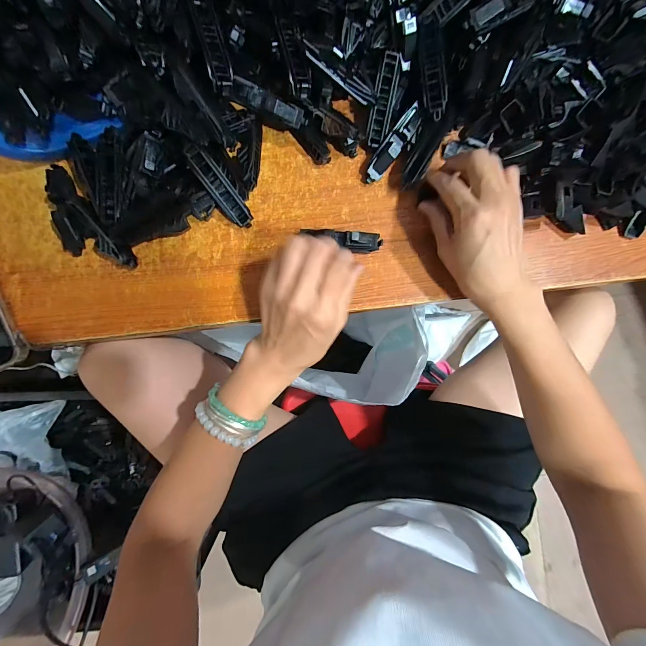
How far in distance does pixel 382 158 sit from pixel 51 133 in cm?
29.8

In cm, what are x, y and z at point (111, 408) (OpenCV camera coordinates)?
(-22.0, 8.9, 32.0)

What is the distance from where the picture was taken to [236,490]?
508 millimetres

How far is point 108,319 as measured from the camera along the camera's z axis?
286mm

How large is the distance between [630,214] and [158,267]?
0.45 meters

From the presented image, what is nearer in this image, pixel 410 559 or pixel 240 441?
pixel 410 559

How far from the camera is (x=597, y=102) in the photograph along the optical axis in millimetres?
271

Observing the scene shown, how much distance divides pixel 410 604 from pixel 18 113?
0.46m

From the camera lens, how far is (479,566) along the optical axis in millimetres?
257

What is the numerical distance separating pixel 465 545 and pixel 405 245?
0.924 ft

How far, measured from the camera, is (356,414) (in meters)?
0.48

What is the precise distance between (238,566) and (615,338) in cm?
117.1

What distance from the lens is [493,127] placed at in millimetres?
287

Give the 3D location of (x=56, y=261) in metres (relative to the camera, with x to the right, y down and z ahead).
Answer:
(-0.248, -0.057, 0.286)

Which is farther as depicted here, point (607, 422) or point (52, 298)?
point (52, 298)

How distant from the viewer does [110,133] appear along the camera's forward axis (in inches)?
10.47

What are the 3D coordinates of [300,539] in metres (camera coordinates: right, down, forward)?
(-0.023, 0.224, 0.318)

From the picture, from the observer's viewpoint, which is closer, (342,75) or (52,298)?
(342,75)

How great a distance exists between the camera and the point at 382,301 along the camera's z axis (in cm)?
29.7

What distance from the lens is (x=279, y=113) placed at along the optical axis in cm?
26.5

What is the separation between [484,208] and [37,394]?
0.89 metres

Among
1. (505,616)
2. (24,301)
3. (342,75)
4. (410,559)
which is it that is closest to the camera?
(505,616)

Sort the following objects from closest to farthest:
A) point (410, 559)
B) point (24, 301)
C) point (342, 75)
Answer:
point (410, 559), point (342, 75), point (24, 301)
